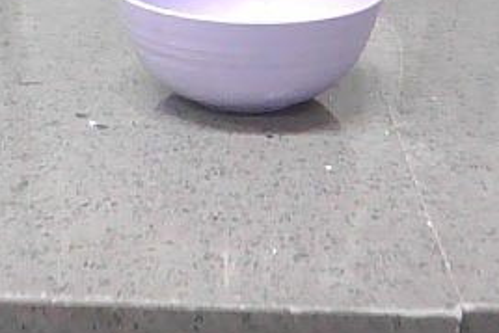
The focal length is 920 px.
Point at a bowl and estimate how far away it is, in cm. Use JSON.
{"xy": [246, 32], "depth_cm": 40.5}
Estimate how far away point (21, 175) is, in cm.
39.6
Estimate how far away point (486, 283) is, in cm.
32.9
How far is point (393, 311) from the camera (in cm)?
31.4
